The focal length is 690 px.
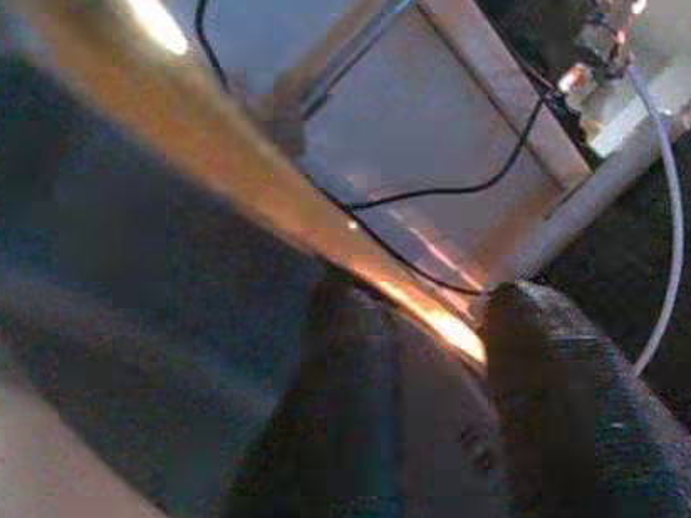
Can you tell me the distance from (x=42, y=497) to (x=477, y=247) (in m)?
0.695

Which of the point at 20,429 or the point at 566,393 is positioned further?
the point at 20,429

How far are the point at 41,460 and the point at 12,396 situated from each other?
19 millimetres

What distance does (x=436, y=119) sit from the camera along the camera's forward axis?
66.2 cm

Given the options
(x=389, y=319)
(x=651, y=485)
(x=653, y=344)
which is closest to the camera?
(x=651, y=485)

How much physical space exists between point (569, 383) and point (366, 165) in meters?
0.610

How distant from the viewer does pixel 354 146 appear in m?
0.654

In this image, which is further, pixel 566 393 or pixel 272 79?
pixel 272 79

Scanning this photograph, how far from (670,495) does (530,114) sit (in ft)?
2.202

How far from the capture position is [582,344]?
76mm

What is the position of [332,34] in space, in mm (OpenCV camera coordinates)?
(-10, -187, 562)

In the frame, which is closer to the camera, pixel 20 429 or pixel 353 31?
pixel 20 429

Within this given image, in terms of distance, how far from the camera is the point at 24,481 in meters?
0.156

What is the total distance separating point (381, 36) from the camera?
0.531 metres

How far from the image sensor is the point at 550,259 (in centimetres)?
67.0

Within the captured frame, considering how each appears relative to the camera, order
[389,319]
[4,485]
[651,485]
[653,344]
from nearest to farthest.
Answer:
[651,485] → [389,319] → [4,485] → [653,344]

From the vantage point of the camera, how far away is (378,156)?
2.194 ft

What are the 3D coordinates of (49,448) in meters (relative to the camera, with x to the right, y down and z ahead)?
(-0.072, 0.046, 0.169)

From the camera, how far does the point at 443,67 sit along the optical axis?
62.2 centimetres

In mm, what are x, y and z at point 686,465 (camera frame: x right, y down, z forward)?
(32, 19, 61)

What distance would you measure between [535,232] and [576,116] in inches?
6.72

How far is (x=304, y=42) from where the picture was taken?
56.1cm
